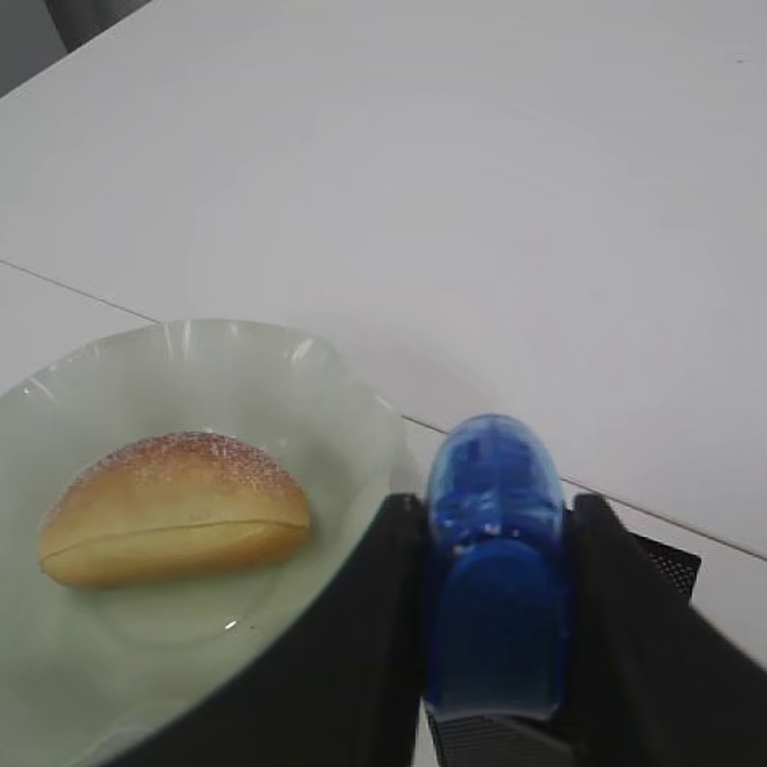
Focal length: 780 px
Q1. How wide do my fingers need to spread to hold the blue pencil sharpener, in cm? Format: JSON
A1. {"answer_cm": 1.7}

Q2. Estimate the camera's range to the blue pencil sharpener. Measure in cm. Format: JSON
A2. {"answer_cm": 9.4}

Q3. Check the length of the blue pencil sharpener. Measure in cm. Format: JSON
A3. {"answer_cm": 4.1}

